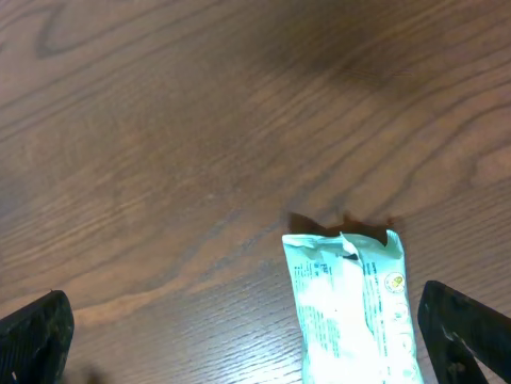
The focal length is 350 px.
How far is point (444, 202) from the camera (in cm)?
22.9
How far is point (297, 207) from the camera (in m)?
0.254
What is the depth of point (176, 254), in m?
0.279
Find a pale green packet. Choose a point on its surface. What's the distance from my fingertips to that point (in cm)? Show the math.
Where the fingertips would meet: pixel (236, 317), depth ≈ 9.5 cm
Pale green packet: pixel (348, 271), depth ≈ 22.0 cm
Forward = object depth - fingertip depth = 22.0 - 9.5 = 12.5 cm
Right of the fingertips ≈ 7.1 cm
Down from the fingertips ≈ 1.7 cm
Straight-line distance = sqrt(forward^2 + right^2 + down^2) = sqrt(12.5^2 + 7.1^2 + 1.7^2) = 14.5 cm
